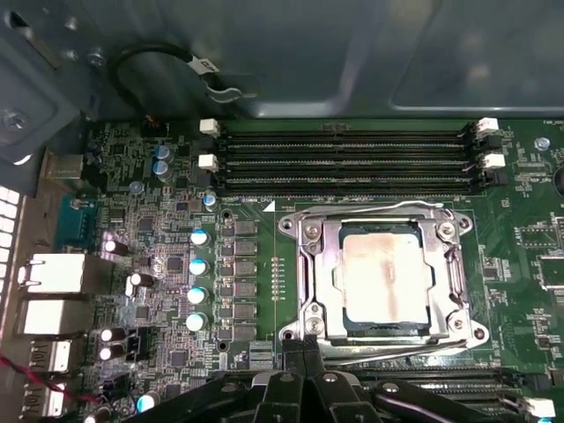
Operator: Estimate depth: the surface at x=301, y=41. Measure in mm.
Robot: 148 mm, roughly.
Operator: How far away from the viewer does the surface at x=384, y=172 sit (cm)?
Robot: It's 19.0 cm away.
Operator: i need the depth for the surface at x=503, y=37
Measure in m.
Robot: About 0.144 m.
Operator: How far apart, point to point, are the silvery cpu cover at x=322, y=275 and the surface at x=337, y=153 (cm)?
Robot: They're about 6.7 cm apart.
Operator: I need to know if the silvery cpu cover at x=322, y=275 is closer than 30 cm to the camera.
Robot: Yes
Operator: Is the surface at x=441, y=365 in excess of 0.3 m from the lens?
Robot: No
